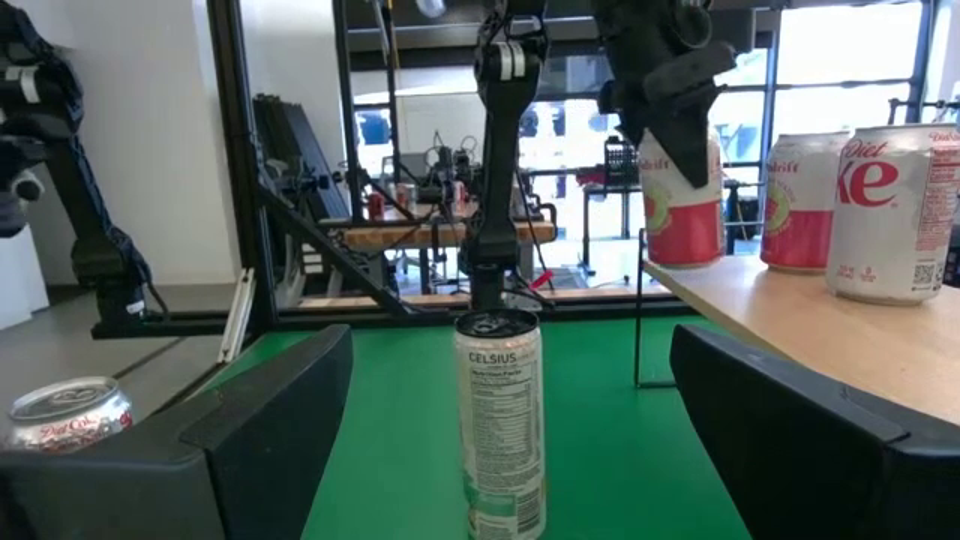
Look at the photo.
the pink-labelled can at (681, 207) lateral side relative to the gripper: Right.
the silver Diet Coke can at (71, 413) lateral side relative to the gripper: Left.
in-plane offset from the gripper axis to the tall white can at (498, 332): Right 0.1 centimetres and down 7.4 centimetres.
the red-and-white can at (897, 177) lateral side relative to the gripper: Right.
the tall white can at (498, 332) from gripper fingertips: 16.6 centimetres.
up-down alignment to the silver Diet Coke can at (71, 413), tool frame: Down 13.7 centimetres.
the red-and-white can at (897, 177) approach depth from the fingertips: 22.8 centimetres.
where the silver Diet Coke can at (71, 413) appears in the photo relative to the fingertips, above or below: Below.
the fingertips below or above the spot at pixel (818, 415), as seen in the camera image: Above.
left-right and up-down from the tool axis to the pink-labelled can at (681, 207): Right 16.5 centimetres and down 4.2 centimetres.
